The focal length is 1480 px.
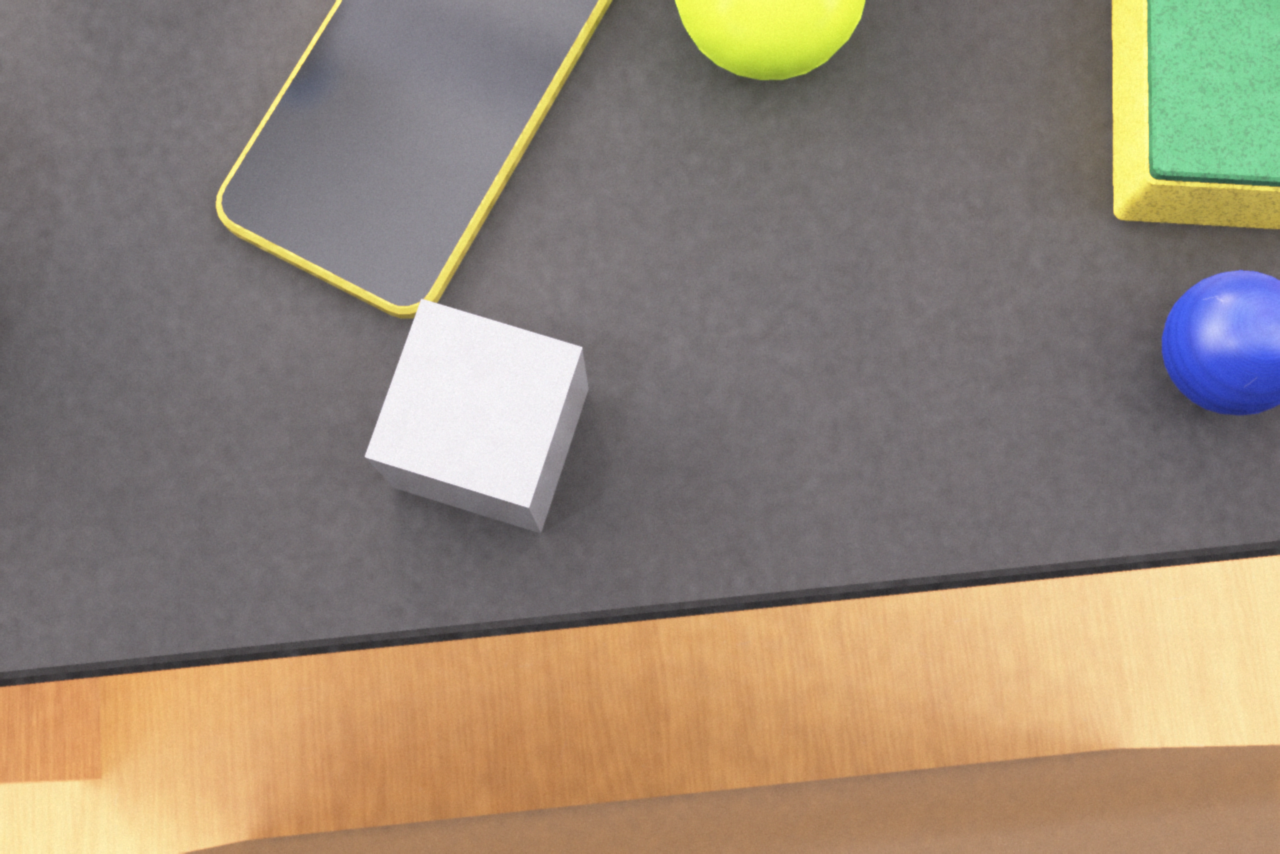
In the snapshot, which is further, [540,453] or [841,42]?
[841,42]

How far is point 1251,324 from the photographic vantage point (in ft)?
1.376

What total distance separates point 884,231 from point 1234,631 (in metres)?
1.040

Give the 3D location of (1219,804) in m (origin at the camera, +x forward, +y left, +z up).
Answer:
(0.490, -0.191, -0.125)

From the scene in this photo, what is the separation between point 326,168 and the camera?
0.467 m

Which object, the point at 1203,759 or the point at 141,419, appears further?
the point at 1203,759

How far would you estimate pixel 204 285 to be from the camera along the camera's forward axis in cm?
46.8

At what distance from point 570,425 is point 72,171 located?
184 millimetres

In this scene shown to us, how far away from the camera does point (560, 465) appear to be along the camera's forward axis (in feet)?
1.467

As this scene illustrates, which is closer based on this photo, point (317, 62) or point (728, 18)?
point (728, 18)

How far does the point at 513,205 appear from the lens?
1.552ft

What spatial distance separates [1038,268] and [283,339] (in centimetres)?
23.8

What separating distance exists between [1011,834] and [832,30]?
0.250 metres

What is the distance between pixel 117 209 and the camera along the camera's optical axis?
47.3 centimetres

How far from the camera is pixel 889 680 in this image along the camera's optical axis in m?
1.356

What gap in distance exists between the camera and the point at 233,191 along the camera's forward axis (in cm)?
46.6

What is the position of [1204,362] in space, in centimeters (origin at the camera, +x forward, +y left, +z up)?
(42.6, -16.2, 1.9)
